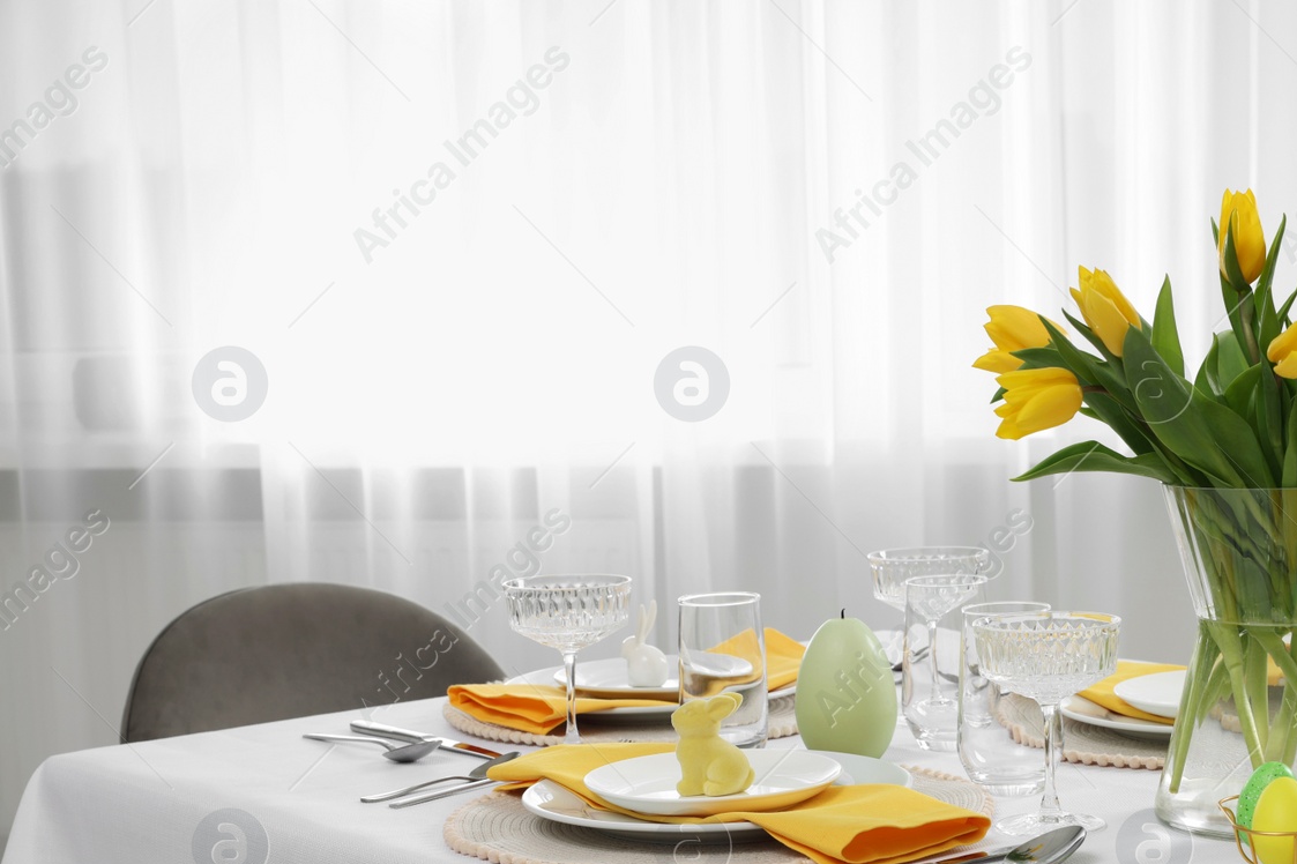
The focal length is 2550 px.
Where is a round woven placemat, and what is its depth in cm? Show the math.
Pixel: (643, 856)
Endpoints: (444, 841), (991, 816)
Span in pixels = √((991 − 444)² + (841 − 816)²) = 548 px
Real span ≈ 37.3 cm
Distance from the camera = focal length × real span ÷ span in pixels = 2550 × 37.3 ÷ 548 = 173.6 cm
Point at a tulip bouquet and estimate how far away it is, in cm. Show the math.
Pixel: (1271, 453)
Endpoints: (1247, 769), (1281, 221)
Span in pixels = √((1281 − 1247)² + (769 − 221)²) = 549 px
Real span ≈ 36.9 cm
Distance from the camera = focal length × real span ÷ span in pixels = 2550 × 36.9 ÷ 549 = 171.4 cm
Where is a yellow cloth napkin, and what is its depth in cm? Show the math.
Pixel: (803, 825)
Endpoints: (492, 769), (979, 840)
Span in pixels = √((979 − 492)² + (840 − 769)²) = 492 px
Real span ≈ 32.9 cm
Distance from the camera = focal length × real span ÷ span in pixels = 2550 × 32.9 ÷ 492 = 170.5 cm
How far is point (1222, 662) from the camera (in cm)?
173.8
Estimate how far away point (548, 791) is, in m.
1.85
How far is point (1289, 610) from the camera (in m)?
1.72
